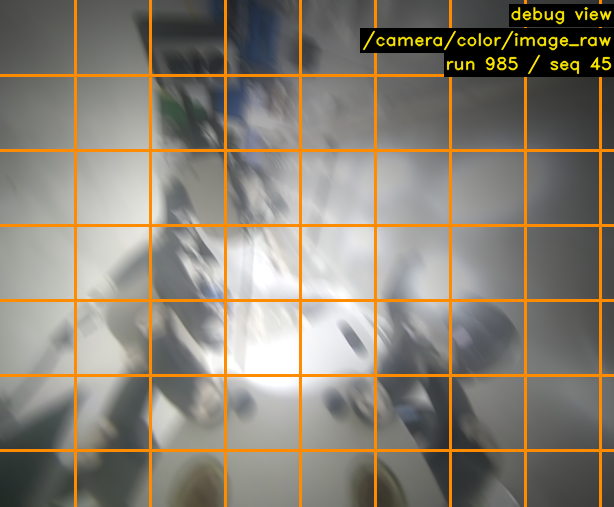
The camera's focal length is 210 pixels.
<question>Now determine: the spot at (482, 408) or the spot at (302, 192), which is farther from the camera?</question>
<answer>spot at (302, 192)</answer>
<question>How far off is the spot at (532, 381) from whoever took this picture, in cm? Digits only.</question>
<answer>185</answer>
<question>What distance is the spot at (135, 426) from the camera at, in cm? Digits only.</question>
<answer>7</answer>
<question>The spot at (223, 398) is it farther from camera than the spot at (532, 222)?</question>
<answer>no</answer>
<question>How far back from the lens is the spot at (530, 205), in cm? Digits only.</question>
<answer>187</answer>
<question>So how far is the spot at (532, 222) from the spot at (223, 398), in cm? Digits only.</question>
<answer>280</answer>
